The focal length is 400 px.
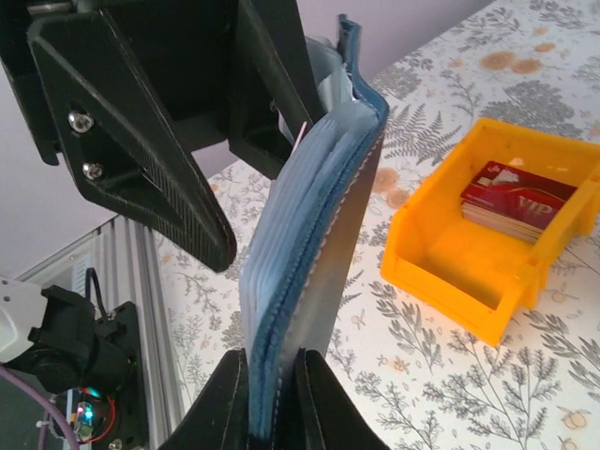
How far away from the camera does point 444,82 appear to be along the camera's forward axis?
0.579m

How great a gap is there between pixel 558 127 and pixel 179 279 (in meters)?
0.497

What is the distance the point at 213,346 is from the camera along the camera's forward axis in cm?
46.4

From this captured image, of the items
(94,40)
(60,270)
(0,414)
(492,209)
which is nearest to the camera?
(94,40)

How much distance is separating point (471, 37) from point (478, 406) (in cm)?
52.3

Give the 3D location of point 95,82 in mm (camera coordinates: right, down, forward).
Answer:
(-53, -37, 100)

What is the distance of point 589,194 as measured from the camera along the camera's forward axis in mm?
325

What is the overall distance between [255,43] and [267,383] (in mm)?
109

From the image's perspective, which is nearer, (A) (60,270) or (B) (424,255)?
(B) (424,255)

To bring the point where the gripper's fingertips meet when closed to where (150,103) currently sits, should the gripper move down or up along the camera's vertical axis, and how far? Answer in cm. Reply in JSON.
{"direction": "up", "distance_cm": 6.7}

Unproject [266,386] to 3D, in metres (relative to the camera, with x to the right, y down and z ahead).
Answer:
(-0.006, 0.028, 0.068)

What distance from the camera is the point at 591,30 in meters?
0.534

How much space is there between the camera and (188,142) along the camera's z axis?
16.9 centimetres

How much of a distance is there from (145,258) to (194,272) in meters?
0.111

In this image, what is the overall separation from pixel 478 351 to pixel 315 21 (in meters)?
0.495

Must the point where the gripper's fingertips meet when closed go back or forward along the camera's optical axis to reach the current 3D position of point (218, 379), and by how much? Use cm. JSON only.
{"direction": "back", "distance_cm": 2.0}

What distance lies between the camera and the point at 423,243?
41.7 cm

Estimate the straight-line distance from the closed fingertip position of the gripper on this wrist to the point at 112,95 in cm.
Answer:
8.1

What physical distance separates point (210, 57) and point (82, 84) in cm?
5.9

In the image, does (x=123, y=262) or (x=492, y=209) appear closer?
(x=492, y=209)

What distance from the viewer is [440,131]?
20.83 inches

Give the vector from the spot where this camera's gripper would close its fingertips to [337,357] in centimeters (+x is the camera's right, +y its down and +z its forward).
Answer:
(4.2, 9.7, 30.7)

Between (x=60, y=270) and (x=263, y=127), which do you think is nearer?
(x=263, y=127)

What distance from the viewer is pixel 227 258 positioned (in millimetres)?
104

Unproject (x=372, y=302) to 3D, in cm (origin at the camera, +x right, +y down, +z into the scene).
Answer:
(7.4, 8.0, 42.3)

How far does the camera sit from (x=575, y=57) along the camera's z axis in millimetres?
517

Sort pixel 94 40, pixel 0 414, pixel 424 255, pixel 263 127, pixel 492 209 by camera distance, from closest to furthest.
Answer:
pixel 94 40 < pixel 263 127 < pixel 492 209 < pixel 424 255 < pixel 0 414
